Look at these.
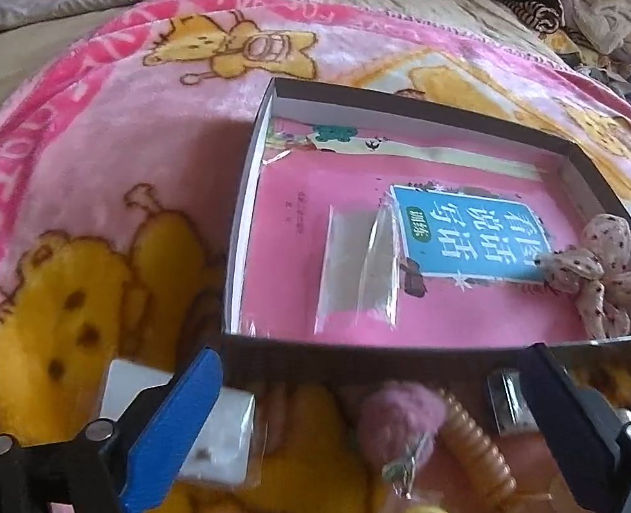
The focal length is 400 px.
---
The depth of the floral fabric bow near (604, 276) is 23 centimeters.
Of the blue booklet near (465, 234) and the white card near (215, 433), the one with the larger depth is the blue booklet.
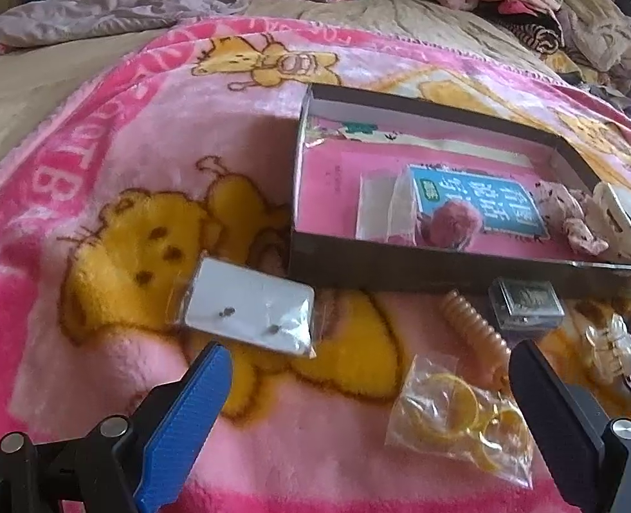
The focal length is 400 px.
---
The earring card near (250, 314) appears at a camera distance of 20 centimeters.
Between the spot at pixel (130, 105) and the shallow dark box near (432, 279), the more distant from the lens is the spot at pixel (130, 105).
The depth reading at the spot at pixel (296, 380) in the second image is 19 centimeters.
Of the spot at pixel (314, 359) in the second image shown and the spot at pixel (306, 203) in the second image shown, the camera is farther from the spot at pixel (306, 203) in the second image shown.
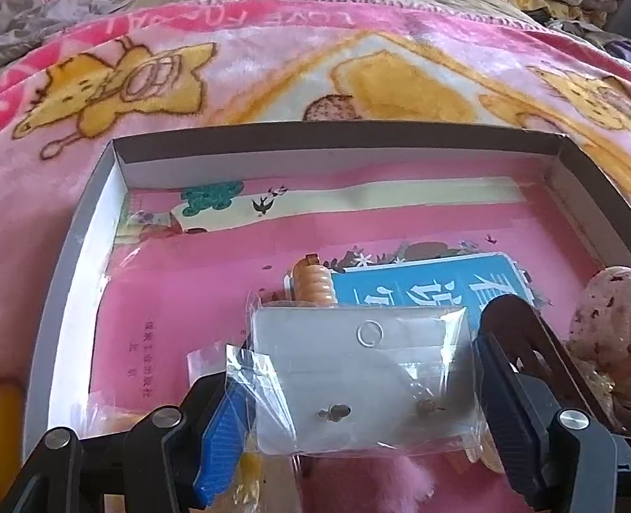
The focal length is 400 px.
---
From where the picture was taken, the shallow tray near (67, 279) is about 15 centimeters away.
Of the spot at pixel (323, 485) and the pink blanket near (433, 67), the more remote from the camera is the pink blanket near (433, 67).
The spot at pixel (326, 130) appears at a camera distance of 22 centimeters.
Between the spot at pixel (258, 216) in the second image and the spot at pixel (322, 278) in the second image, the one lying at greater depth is the spot at pixel (258, 216) in the second image.
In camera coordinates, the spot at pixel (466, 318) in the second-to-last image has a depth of 22 centimeters.
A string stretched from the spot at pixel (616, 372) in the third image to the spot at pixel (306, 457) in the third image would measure 14 centimeters.
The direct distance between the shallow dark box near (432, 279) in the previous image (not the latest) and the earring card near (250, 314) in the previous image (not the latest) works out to 11 centimeters.
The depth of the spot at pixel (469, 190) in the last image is 24 centimeters.
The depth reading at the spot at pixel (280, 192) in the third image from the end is 26 centimeters.
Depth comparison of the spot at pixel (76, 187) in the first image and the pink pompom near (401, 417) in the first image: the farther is the spot at pixel (76, 187) in the first image.
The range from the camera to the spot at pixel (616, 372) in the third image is 13 centimeters.
